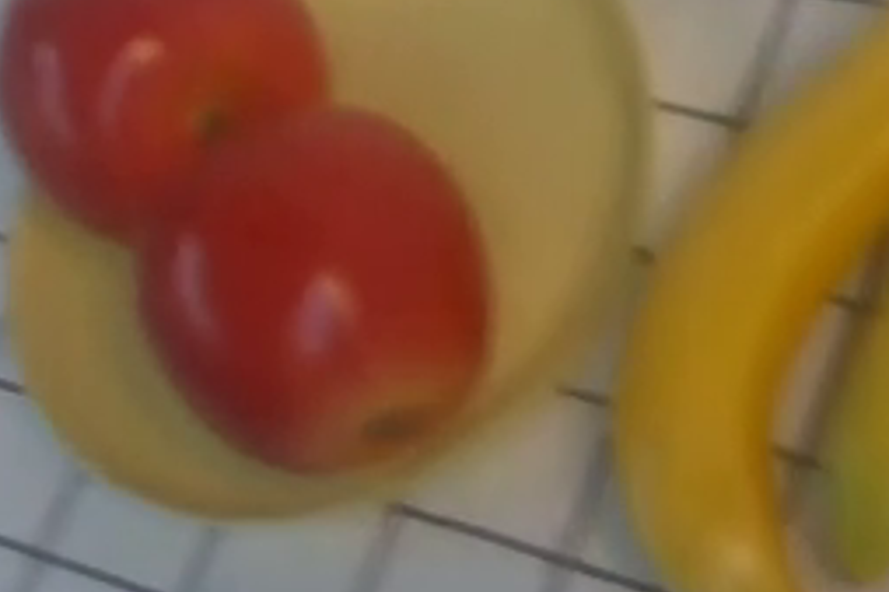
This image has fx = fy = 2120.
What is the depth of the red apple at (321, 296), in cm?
49.7
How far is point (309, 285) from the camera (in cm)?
47.1
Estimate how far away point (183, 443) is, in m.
0.55
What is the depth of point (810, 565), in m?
0.47
